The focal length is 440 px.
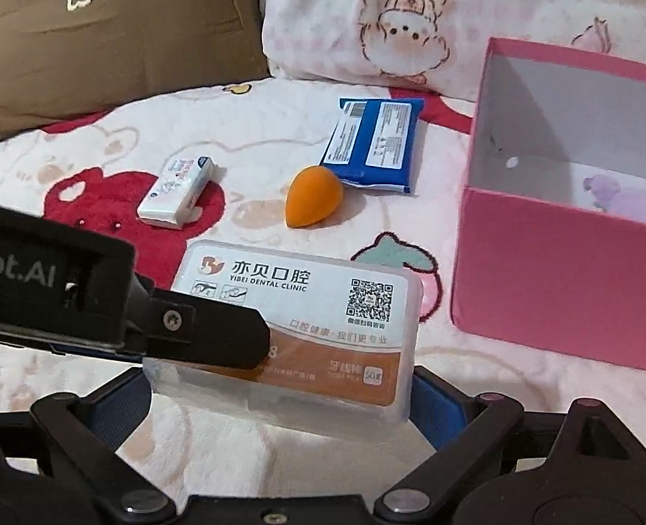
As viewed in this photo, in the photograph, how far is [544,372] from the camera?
229mm

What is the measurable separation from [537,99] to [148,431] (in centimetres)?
37.4

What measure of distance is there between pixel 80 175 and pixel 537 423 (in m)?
0.507

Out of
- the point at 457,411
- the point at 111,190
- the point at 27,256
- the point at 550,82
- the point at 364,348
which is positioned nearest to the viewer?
the point at 27,256

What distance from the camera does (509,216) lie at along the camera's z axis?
0.182 meters

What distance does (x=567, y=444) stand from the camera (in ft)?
0.220

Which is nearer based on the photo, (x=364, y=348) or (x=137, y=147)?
(x=364, y=348)

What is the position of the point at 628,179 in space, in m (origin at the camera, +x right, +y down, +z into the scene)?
(0.274, -0.074, 0.320)

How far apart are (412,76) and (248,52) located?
0.206m

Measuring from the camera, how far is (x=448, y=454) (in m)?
0.069

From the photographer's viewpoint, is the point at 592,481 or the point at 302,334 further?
the point at 302,334

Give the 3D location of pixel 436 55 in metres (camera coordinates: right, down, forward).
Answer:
(0.122, -0.213, 0.414)

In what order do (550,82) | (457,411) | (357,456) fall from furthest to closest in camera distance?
1. (550,82)
2. (357,456)
3. (457,411)

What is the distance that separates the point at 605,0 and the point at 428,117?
230 mm

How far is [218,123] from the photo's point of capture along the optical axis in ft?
1.498

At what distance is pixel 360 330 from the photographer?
119 mm

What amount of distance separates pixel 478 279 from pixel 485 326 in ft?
0.132

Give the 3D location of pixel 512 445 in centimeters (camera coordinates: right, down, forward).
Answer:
(3.9, 3.6, 7.8)

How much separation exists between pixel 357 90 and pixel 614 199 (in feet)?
0.971

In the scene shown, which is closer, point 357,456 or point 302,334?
point 302,334

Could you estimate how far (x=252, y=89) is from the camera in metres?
0.498

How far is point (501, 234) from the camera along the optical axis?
19.2 centimetres

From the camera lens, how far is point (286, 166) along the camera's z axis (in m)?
0.397
